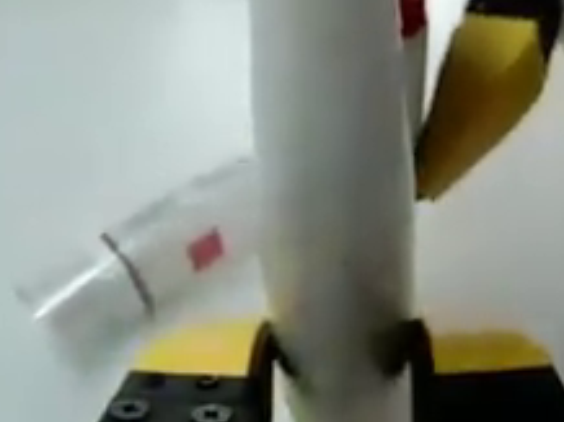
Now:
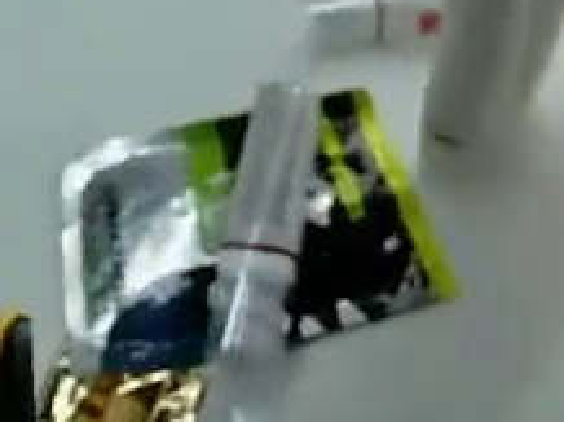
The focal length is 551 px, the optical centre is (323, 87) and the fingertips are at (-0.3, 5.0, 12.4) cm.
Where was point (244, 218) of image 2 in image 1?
out of view
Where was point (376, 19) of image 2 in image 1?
[131, 281]
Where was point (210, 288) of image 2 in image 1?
out of view
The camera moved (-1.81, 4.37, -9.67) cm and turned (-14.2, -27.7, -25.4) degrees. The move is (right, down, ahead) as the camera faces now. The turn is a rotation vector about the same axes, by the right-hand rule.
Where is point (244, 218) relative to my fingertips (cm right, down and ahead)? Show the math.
Match in image 1: out of view, so can't triangulate
Depth ≈ 19.9 cm
Right of the camera ≈ -2.9 cm
Down from the camera ≈ 4.9 cm
From the fingertips = (right, down, depth) − fingertips = (-2.9, 4.9, 19.9) − (-0.3, 5.0, 12.4) = (-2.6, -0.1, 7.5) cm
Would the fingertips close on that exact spot? no
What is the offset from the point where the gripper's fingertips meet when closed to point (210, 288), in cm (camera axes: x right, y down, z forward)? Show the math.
Match in image 1: out of view, so can't triangulate
Depth ≈ 20.6 cm
Right of the camera ≈ -4.5 cm
Down from the camera ≈ 8.0 cm
From the fingertips = (right, down, depth) − fingertips = (-4.5, 8.0, 20.6) − (-0.3, 5.0, 12.4) = (-4.2, 3.0, 8.2) cm
Would the fingertips close on that exact spot? no
